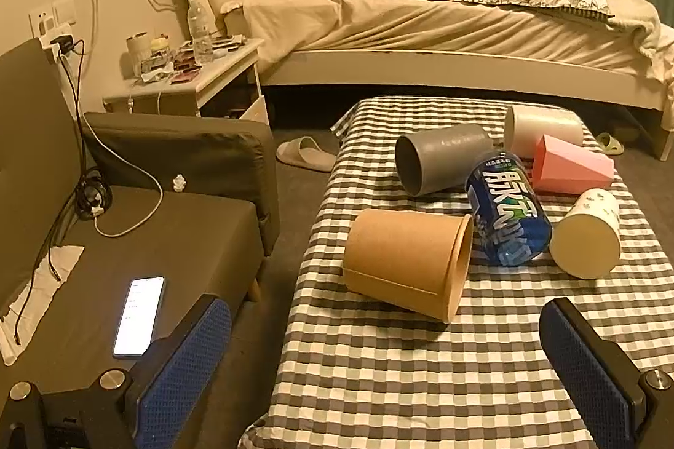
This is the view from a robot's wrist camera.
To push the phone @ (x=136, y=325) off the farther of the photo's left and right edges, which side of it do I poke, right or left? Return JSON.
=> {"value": "left"}
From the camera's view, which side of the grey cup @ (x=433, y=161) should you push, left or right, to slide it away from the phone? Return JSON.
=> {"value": "left"}
